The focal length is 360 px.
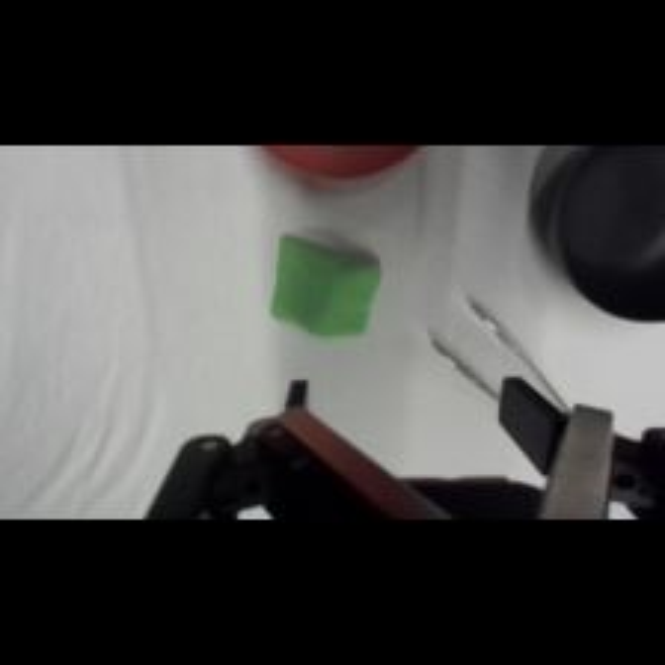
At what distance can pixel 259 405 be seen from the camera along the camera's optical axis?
0.408 meters

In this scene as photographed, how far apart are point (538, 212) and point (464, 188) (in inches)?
2.93

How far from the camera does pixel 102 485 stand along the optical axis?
0.449 meters

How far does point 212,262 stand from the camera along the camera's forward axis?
355 millimetres

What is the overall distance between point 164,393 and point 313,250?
0.779ft

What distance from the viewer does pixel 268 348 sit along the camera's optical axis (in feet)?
1.262

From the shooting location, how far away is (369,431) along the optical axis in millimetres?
418

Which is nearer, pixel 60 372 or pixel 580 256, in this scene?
pixel 580 256

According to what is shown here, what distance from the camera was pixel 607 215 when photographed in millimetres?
328

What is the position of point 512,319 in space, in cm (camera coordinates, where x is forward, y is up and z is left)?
(37.0, 1.8, -18.4)

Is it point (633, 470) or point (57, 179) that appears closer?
point (633, 470)

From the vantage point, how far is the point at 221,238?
0.348 meters

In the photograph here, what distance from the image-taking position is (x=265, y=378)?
0.397m

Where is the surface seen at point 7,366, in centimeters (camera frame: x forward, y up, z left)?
(39.5, -3.3, 35.9)

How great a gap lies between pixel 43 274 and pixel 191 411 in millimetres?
203

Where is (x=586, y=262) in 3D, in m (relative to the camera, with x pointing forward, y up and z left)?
(0.338, 0.070, -0.238)

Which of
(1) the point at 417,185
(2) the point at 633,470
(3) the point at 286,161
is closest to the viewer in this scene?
(2) the point at 633,470

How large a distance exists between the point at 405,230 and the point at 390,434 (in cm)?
23.0

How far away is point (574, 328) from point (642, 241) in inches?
3.78

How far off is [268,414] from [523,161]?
14.14 inches

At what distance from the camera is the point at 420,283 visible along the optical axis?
360mm

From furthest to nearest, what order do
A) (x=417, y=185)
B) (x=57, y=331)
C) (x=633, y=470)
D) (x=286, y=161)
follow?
(x=57, y=331) > (x=417, y=185) > (x=286, y=161) > (x=633, y=470)
